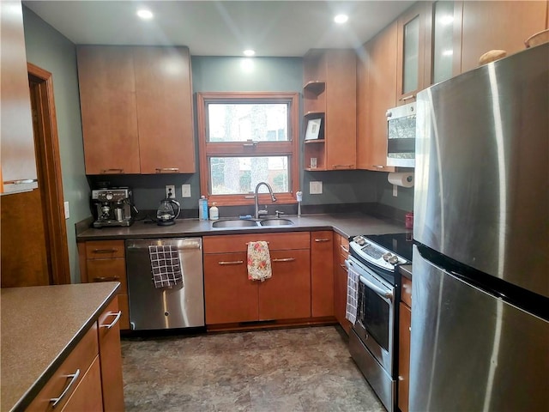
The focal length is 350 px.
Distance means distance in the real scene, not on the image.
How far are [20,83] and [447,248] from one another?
163cm

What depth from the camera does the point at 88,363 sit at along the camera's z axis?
1.35m

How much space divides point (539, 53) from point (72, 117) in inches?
117

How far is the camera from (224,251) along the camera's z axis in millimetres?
2916

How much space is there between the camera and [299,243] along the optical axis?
2988mm

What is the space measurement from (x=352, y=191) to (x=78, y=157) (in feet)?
8.19

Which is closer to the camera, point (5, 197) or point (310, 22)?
point (5, 197)

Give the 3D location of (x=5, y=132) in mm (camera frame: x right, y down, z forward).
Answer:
(-915, -250, 1206)

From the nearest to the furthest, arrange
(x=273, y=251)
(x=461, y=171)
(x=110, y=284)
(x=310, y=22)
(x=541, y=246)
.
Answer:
(x=541, y=246), (x=461, y=171), (x=110, y=284), (x=310, y=22), (x=273, y=251)

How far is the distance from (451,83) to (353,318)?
1661 millimetres

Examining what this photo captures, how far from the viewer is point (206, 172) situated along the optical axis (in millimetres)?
3383

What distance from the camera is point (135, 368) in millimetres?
2537

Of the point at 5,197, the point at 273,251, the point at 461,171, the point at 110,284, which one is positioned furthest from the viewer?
the point at 273,251

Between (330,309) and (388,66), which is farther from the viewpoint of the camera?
(330,309)

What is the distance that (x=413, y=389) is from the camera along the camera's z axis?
139 cm

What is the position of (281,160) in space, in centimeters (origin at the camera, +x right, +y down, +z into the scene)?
(7, -45, 354)

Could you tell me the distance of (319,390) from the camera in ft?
7.41

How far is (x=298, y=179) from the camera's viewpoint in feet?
11.5

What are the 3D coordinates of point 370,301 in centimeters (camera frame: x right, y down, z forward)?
(59, 59, 219)

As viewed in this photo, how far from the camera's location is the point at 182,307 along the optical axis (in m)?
2.91

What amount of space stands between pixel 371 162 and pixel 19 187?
2.37 m

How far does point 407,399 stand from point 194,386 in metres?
1.32
